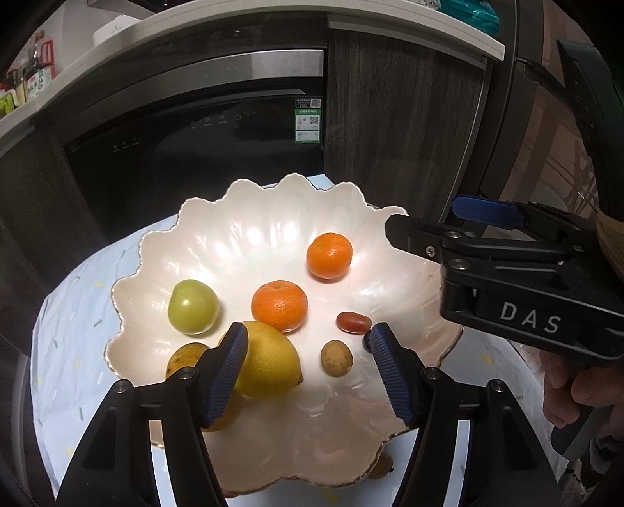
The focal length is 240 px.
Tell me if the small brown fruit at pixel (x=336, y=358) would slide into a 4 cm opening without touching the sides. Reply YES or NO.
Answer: YES
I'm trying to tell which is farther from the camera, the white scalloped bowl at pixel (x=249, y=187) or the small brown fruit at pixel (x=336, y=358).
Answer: white scalloped bowl
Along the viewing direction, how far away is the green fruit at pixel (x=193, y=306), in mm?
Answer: 175
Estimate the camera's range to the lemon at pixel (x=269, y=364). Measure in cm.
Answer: 14.1
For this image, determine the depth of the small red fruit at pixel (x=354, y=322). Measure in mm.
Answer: 195
